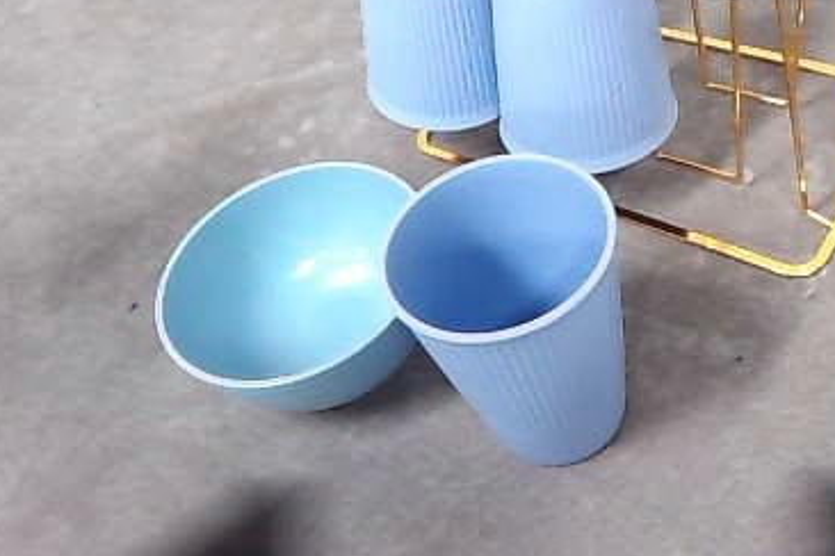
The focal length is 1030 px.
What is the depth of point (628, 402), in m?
0.42
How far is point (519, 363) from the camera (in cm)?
33.3
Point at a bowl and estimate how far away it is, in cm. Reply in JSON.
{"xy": [272, 308], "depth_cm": 47.3}
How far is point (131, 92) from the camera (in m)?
0.63
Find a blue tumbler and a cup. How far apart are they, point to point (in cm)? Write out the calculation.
Blue tumbler: pixel (587, 99), depth ~ 42.6 cm
Cup: pixel (500, 254), depth ~ 39.6 cm
Offset across the image ~ 7.3 cm
Depth offset = 42.6 - 39.6 = 3.0 cm
Straight-line distance = sqrt(offset across the image**2 + depth offset**2) = sqrt(7.3**2 + 3.0**2) = 7.9 cm
